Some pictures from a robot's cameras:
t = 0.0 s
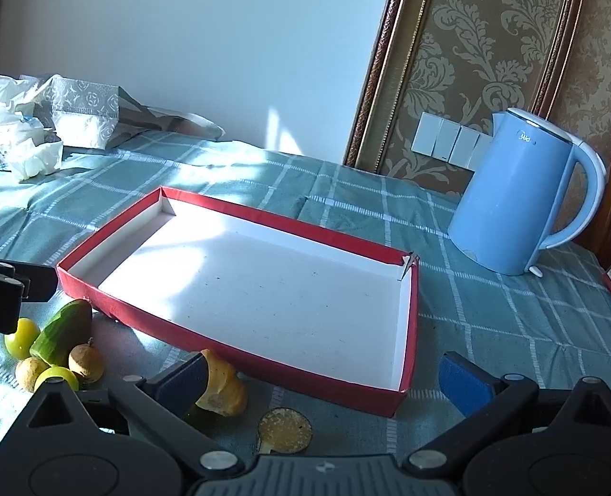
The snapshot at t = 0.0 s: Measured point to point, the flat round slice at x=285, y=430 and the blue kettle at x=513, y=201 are four hundred twenty-nine millimetres apart.
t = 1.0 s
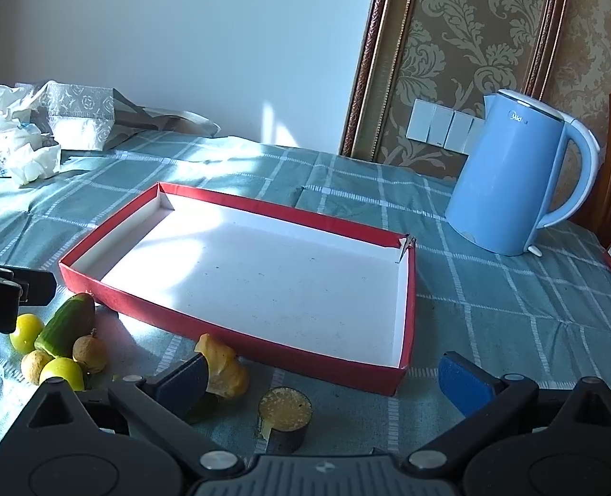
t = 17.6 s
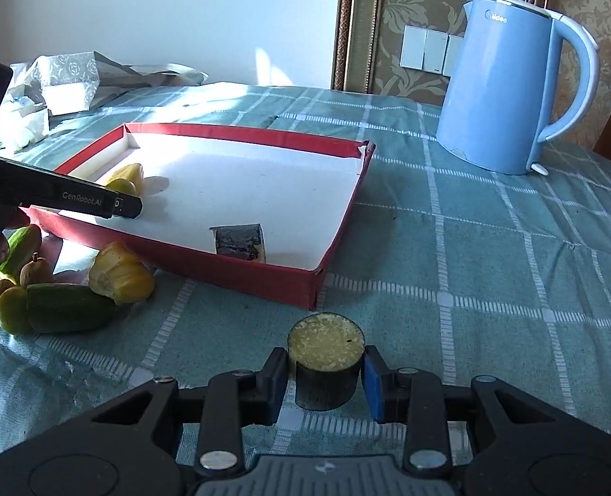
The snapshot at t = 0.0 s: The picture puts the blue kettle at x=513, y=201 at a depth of four hundred thirty-nine millimetres.
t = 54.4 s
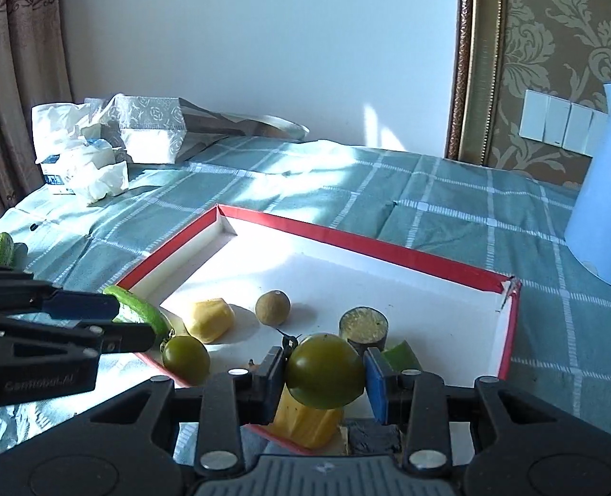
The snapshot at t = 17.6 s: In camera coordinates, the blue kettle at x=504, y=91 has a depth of three hundred sixty-one millimetres.
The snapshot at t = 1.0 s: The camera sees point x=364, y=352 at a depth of two hundred eighty-nine millimetres.
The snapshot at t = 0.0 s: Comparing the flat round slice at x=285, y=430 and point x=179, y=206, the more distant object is point x=179, y=206.
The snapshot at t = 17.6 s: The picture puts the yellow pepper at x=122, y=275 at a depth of two hundred three millimetres.
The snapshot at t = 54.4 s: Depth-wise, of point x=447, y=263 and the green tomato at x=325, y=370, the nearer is the green tomato at x=325, y=370.
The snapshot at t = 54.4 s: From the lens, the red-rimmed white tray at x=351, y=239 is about three hundred twenty-eight millimetres away.
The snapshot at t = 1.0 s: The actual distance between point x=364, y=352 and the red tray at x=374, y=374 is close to forty-eight millimetres.
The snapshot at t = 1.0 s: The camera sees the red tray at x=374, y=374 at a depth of two hundred forty-one millimetres.
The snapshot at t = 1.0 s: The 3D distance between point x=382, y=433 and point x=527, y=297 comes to two hundred ninety-five millimetres.
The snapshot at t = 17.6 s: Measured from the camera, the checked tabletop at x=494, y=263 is two hundred seventy-one millimetres away.
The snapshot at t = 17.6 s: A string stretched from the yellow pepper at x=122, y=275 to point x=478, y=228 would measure two hundred ninety-six millimetres.
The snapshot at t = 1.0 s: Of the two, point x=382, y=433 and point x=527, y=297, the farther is point x=527, y=297.
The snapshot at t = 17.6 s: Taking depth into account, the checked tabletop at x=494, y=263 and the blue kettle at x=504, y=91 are two hundred forty-one millimetres apart.
